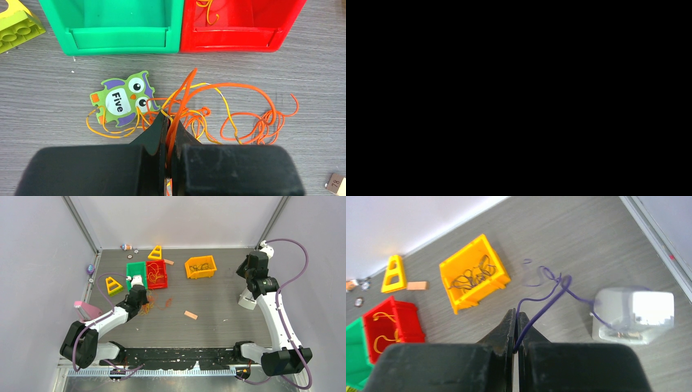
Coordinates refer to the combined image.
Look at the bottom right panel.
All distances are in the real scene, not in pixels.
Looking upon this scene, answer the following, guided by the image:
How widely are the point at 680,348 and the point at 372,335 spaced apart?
733 mm

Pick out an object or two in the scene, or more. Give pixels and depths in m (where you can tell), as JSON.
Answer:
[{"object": "yellow-orange plastic bin", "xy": [480, 294], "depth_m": 0.441}, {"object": "thin dark purple wire", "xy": [546, 309]}, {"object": "white translucent box", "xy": [633, 314], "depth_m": 0.196}]

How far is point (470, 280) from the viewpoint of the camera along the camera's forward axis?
49.7cm

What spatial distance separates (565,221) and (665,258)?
0.23m

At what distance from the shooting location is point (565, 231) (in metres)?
0.44

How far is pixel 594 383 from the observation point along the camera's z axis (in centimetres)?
3.0

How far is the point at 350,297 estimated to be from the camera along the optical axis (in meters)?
0.66

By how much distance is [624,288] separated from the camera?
379mm

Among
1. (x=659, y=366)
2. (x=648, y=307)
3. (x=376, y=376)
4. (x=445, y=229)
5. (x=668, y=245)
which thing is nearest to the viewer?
(x=376, y=376)

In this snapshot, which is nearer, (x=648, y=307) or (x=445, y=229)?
(x=648, y=307)

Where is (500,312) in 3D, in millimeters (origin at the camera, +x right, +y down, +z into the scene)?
(-50, 46, 457)

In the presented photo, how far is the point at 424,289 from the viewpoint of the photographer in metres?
0.54

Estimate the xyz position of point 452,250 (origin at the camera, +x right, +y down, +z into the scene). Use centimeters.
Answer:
(-21.0, -13.6, 54.6)

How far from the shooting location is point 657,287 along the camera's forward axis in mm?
360

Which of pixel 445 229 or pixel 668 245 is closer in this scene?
pixel 668 245

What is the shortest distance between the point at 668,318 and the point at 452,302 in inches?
16.90

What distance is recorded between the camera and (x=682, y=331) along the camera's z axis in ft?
1.10

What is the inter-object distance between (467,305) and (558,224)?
314 millimetres
